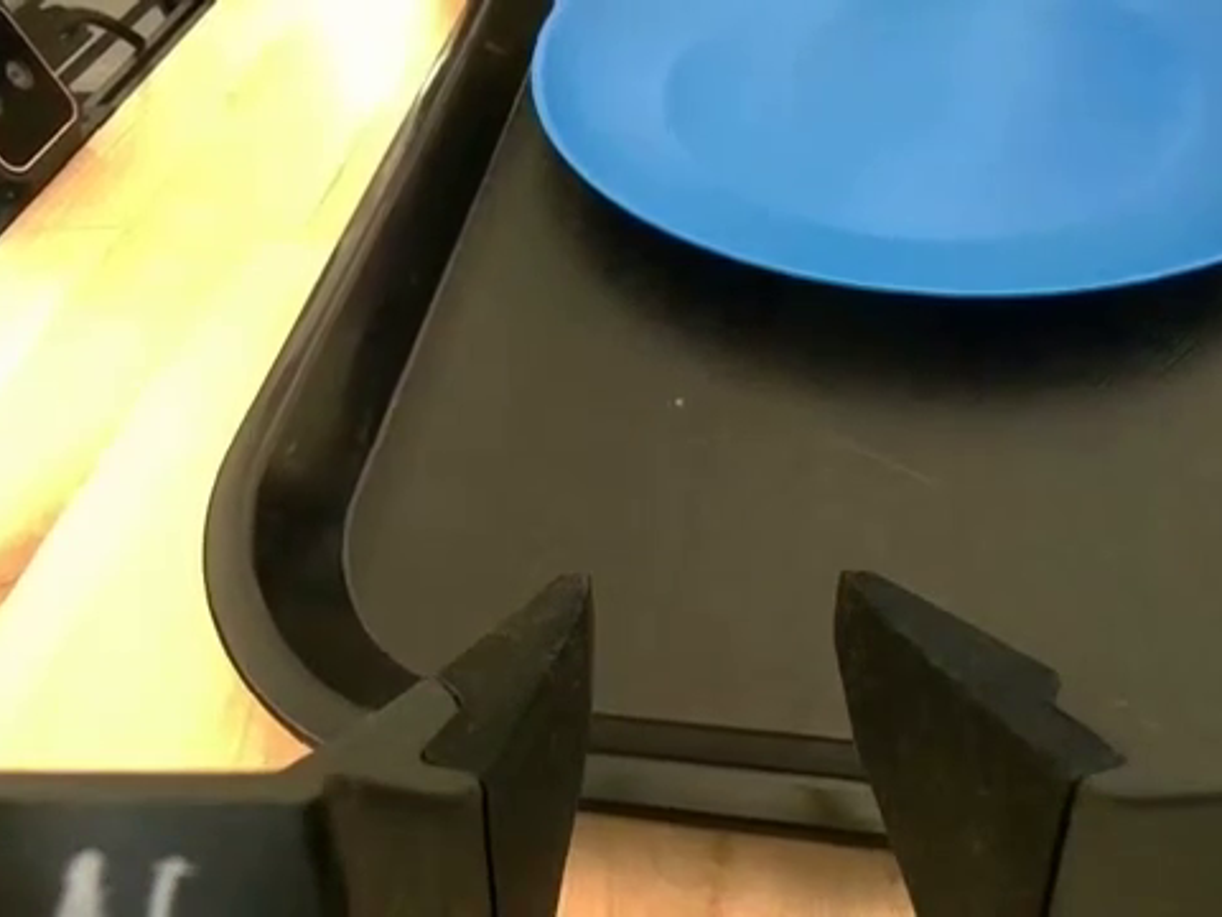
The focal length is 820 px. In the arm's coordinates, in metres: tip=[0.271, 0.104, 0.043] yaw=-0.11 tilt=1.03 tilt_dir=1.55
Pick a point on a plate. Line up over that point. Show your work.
Plate: at (973, 128)
Going straight down, the gripper lands at: (730, 724)
Gap right in the image ≈ 0.083 m
Gap up in the image ≈ 0.173 m
Image right, in the arm's axes = (cos(yaw), sin(yaw)) = (cos(-0.11), sin(-0.11)) = (0.994, -0.110)
Image up, in the arm's axes = (-sin(yaw), cos(yaw)) = (0.110, 0.994)
Move = gap right × image right + gap up × image up = 0.083 × (0.994, -0.110) + 0.173 × (0.110, 0.994) = (0.102, 0.163) m
New position = tip + move = (0.271, 0.104) + (0.102, 0.163) = (0.373, 0.267) m
Length of the move = √(0.102² + 0.163²) = 0.192 m
Lined up before moving (within 0.02 m)? 0.192 ≥ 0.02, so no
